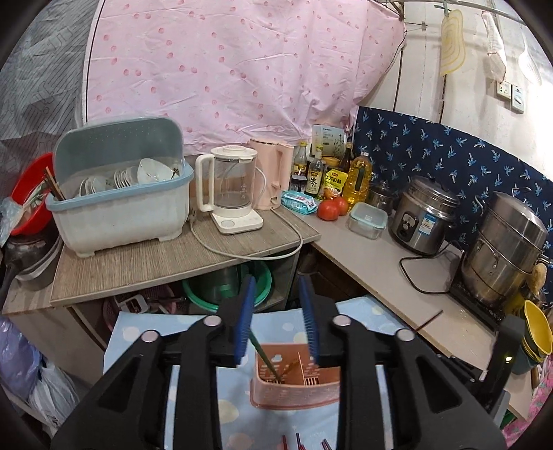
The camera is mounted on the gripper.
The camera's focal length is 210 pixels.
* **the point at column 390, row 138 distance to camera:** 37.3 inches.
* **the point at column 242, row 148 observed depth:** 23.2 inches.
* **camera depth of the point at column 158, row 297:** 26.2 inches.
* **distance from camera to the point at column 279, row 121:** 33.0 inches.
